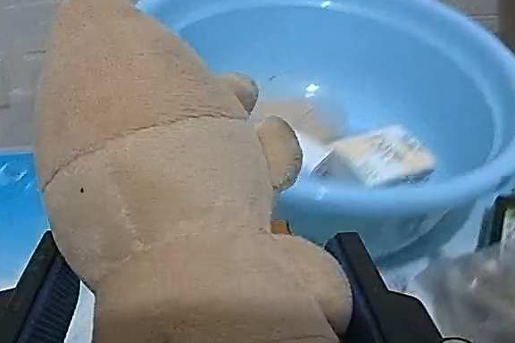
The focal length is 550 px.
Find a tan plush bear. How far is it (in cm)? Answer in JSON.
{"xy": [186, 282], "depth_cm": 8.2}
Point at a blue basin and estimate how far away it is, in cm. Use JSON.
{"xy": [417, 57], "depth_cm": 37.4}
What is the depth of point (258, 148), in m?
0.10
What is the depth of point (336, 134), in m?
0.38
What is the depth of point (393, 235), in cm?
25.8
